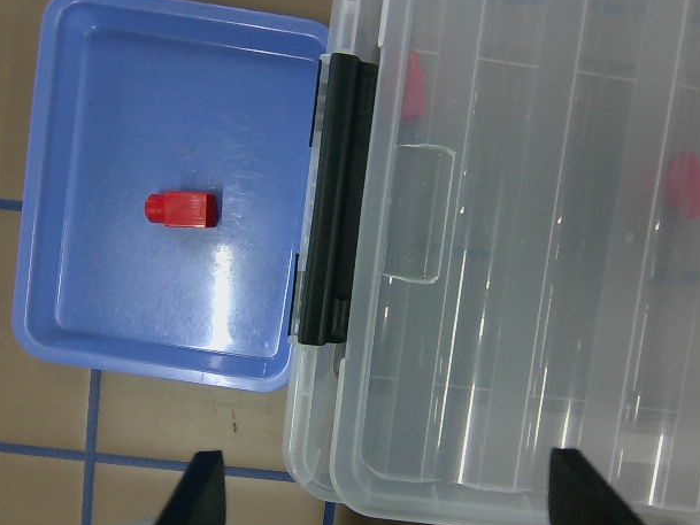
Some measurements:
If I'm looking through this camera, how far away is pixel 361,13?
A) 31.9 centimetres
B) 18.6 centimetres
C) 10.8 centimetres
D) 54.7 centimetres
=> A)
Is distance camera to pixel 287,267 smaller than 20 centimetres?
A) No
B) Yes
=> A)
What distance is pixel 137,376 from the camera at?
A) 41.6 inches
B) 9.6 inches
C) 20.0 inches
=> C)
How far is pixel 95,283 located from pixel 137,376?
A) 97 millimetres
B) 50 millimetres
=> A)
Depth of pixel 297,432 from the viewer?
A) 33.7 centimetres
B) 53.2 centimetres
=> A)
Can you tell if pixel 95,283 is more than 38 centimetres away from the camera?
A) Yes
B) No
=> A)
